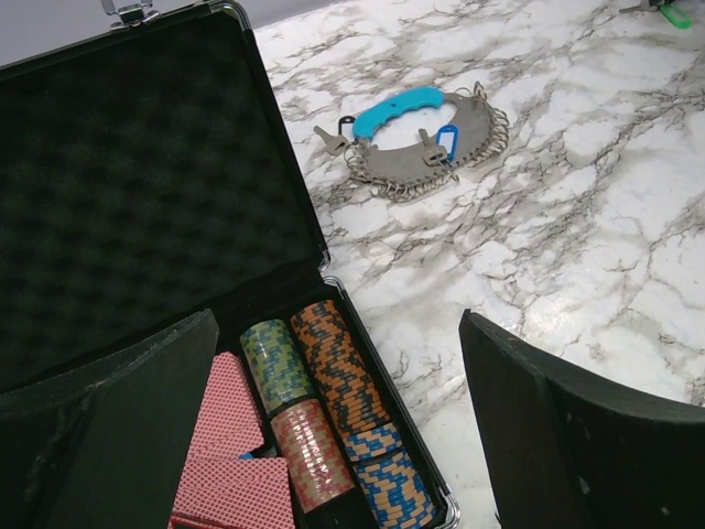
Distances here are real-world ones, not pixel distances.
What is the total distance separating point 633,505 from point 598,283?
374 mm

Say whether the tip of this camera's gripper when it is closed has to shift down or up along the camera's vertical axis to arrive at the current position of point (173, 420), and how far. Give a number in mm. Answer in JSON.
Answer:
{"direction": "down", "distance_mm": 22}

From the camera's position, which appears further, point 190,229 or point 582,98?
point 582,98

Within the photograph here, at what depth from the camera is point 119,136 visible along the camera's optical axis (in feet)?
0.880

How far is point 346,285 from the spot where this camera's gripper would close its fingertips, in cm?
25.5

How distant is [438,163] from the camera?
0.458 metres

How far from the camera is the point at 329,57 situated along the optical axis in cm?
55.5

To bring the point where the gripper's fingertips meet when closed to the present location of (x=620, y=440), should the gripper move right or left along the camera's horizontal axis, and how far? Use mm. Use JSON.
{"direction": "right", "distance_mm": 44}

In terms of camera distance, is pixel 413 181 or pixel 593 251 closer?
pixel 593 251

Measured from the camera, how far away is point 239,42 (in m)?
0.259

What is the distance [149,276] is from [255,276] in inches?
3.19

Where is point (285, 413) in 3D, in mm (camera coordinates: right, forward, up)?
(-50, 311, -104)

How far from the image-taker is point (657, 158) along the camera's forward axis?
0.450m

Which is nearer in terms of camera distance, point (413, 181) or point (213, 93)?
point (213, 93)

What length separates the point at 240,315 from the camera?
0.354 meters

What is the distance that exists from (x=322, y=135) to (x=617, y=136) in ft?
1.068

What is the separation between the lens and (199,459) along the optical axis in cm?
31.6

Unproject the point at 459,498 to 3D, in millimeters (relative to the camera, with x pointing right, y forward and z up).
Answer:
(78, 318, -170)

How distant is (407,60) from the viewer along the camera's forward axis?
0.544 metres

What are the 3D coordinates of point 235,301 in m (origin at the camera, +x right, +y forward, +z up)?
(-0.100, 0.358, -0.026)

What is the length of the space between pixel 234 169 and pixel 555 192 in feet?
1.046

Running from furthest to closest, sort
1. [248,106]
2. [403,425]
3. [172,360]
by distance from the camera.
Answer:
[403,425] → [248,106] → [172,360]

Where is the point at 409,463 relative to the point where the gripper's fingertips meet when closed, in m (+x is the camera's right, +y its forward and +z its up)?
(0.044, 0.149, -0.116)

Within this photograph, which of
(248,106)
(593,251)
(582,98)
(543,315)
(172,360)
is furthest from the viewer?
(582,98)

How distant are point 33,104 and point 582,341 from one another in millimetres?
425

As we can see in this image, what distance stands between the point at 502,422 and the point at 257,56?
0.253 m

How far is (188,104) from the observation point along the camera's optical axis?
272mm
